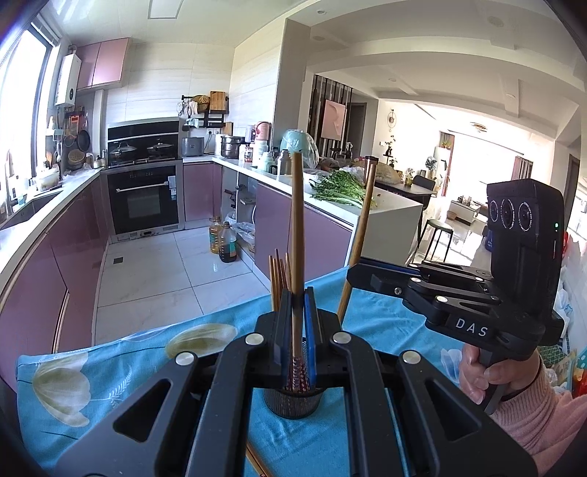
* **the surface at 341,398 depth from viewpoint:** 26 centimetres.
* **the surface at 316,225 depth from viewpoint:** 99 centimetres.
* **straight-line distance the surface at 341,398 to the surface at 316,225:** 78 centimetres.
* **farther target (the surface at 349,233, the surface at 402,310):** The surface at 349,233.
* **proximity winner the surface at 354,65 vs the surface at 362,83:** The surface at 354,65.
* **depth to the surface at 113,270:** 144 centimetres.
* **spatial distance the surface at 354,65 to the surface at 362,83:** 141 centimetres.
